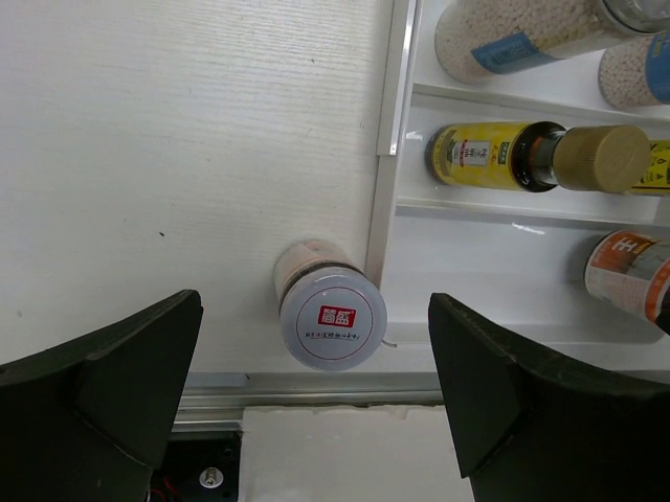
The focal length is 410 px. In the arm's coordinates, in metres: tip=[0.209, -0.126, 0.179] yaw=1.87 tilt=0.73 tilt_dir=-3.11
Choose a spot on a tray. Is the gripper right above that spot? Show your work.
Tray: pixel (470, 272)
Going straight down, the gripper lands at: (271, 236)
Offset right in the picture: about 0.163 m
Offset up in the picture: about -0.035 m
Picture right, in the arm's axes = (cos(yaw), sin(yaw)) = (cos(1.87), sin(1.87)) = (-0.295, 0.956)
Picture up, in the arm's axes = (-sin(yaw), cos(yaw)) = (-0.956, -0.295)
Move = offset right * picture right + offset up * picture up = 0.163 * (-0.295, 0.956) + (-0.035) * (-0.956, -0.295) = (-0.015, 0.166) m
Target = tip + move = (0.209, -0.126) + (-0.015, 0.166) = (0.194, 0.040) m
Distance to move = sqrt((-0.015)^2 + 0.166^2) = 0.167 m
Lined up (within 0.02 m)? 0.167 >= 0.02, so no
